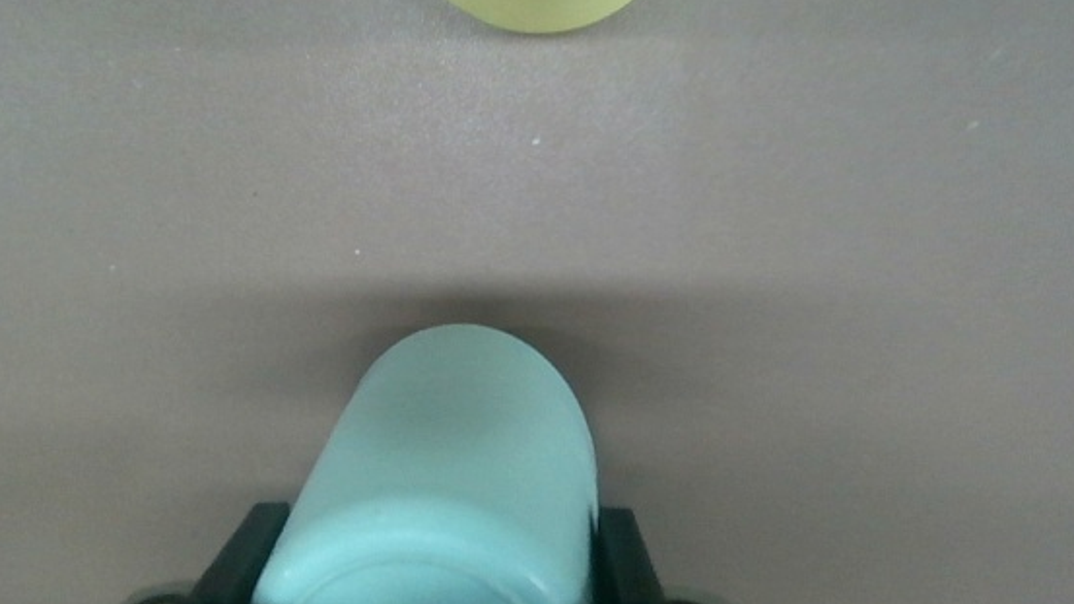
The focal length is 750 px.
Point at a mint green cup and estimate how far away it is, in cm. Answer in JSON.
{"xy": [422, 603], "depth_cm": 11.6}
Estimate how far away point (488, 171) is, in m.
0.20
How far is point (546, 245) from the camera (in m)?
0.20
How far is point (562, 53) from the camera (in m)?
0.20
